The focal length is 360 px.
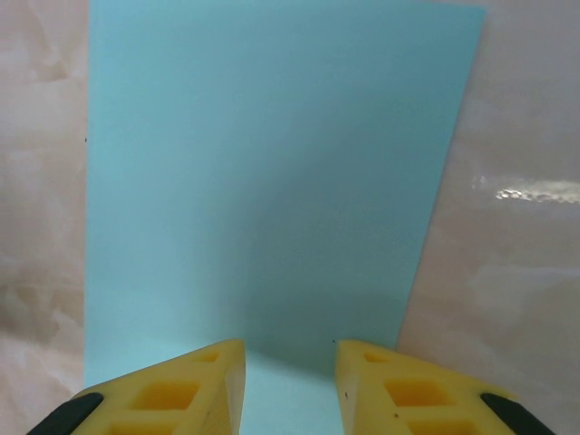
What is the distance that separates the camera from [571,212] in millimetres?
71

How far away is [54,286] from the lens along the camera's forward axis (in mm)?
116

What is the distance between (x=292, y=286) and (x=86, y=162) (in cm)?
6.9

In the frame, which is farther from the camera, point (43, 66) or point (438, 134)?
point (43, 66)

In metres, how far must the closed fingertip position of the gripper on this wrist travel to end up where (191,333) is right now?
0.031

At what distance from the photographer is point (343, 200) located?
84 mm

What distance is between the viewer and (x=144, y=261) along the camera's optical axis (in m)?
0.103

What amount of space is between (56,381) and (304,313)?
0.322ft

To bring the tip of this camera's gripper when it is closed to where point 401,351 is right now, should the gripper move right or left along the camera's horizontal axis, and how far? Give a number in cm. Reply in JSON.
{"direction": "right", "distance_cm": 2.7}

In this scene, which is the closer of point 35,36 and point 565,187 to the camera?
point 565,187

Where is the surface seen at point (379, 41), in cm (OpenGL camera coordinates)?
(1.9, 3.8, -7.5)

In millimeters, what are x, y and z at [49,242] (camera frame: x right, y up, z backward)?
(-77, -7, -113)

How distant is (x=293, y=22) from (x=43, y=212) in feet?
0.309

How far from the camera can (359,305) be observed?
87 millimetres

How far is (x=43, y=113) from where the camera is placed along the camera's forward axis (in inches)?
4.06

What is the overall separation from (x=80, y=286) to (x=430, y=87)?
11.5cm

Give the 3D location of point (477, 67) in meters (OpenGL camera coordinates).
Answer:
(0.038, 0.031, -0.071)

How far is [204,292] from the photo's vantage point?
3.91 inches

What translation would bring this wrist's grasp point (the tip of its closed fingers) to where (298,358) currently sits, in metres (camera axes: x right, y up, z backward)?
(0.002, -0.001, -0.002)

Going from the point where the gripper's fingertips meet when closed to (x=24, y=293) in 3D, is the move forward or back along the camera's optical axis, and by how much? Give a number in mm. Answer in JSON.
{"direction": "forward", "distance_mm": 27}

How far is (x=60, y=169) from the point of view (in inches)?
4.16

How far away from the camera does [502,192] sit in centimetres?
7.4

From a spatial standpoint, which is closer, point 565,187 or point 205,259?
point 565,187

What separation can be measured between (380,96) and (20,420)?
170 mm

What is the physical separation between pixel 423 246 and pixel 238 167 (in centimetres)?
4.8
